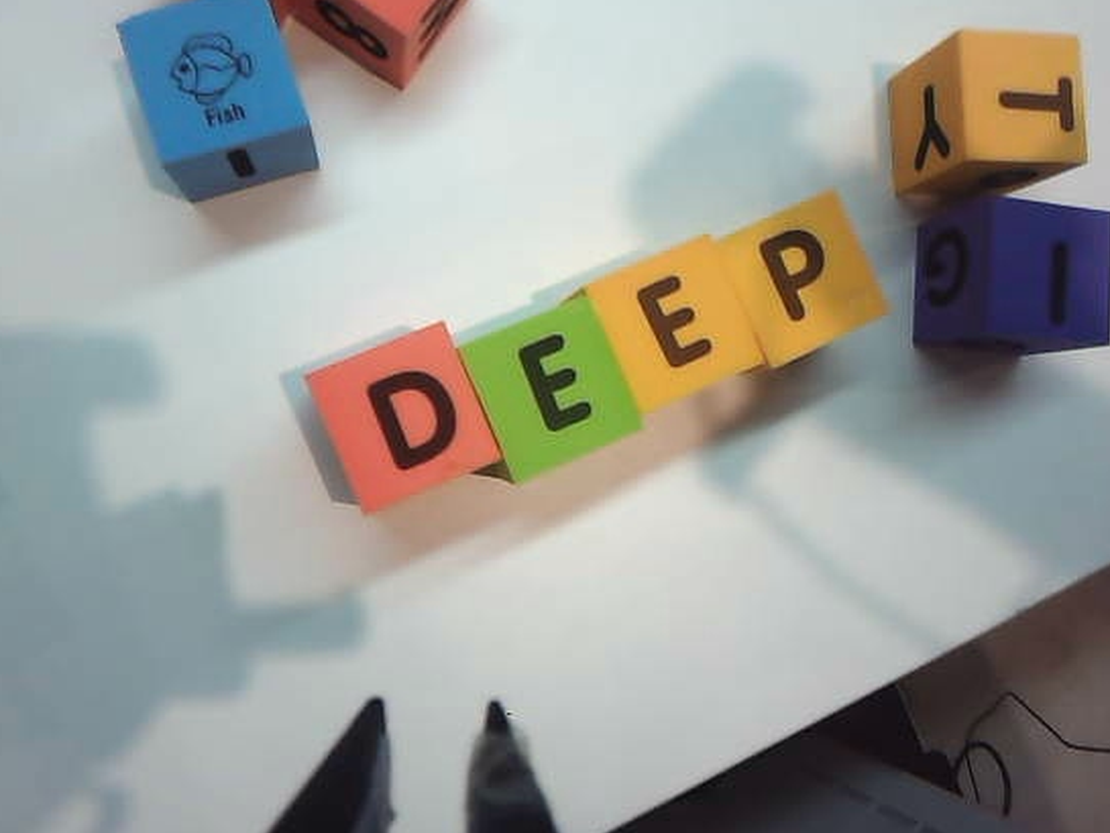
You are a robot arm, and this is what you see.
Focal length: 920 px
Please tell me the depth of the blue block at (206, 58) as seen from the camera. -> 304 millimeters.
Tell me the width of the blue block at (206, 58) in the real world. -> 48 millimeters.
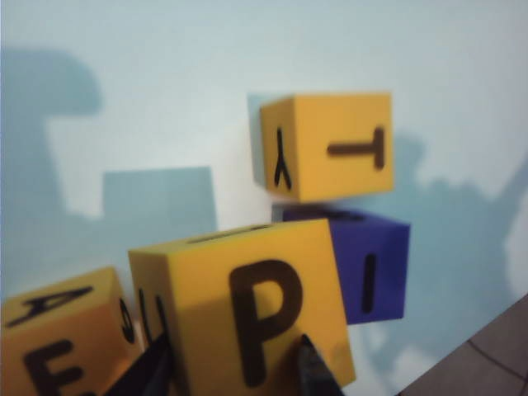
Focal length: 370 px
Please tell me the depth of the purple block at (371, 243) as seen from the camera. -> 184 millimeters.
